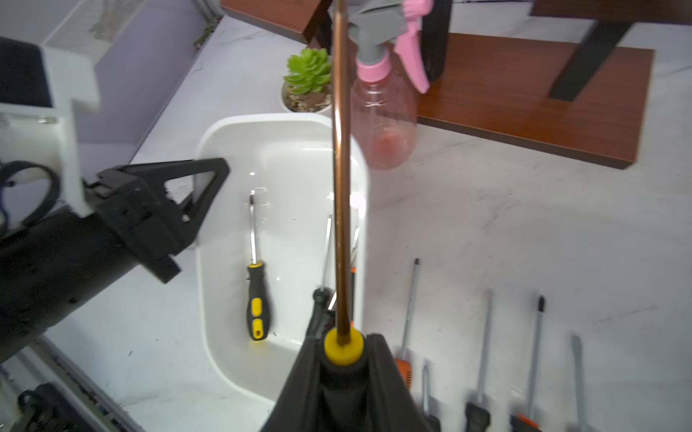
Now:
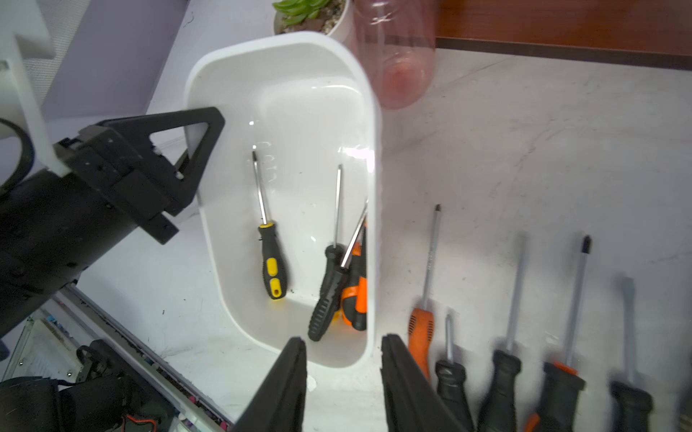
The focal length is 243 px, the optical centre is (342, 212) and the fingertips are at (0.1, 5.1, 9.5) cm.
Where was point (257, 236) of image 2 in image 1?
[245, 276]
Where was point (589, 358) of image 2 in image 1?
[548, 411]
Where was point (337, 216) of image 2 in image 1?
[326, 262]
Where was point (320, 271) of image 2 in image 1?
[306, 313]
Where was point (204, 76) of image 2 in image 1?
[218, 134]
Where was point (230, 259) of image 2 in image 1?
[217, 297]
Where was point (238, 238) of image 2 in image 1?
[227, 277]
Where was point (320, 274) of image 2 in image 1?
[306, 316]
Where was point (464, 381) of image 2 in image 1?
out of view
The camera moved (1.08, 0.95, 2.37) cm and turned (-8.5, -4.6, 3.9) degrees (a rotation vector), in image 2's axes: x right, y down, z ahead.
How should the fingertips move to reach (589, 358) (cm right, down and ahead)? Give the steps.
In image 1: (548, 411)
Lens distortion: small, but non-square pixels can throw off triangulation
Depth ≈ 19.4 cm
Right of the camera ≈ 19.8 cm
Down from the camera ≈ 10.9 cm
Offset = (right, down, depth) − fingertips = (19.8, 10.9, 19.4) − (0.1, 5.1, 9.5) = (19.7, 5.8, 9.9) cm
Between the fingers? no
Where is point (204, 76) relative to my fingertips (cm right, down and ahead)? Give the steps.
In image 1: (218, 134)
Lens distortion: small, but non-square pixels can throw off triangulation
Depth ≈ 18.5 cm
Right of the camera ≈ -10.5 cm
Down from the camera ≈ -9.6 cm
Offset = (right, down, depth) − fingertips = (-10.5, -9.6, 18.5) − (0.1, 5.1, 9.5) = (-10.6, -14.7, 9.0) cm
Between the fingers? no
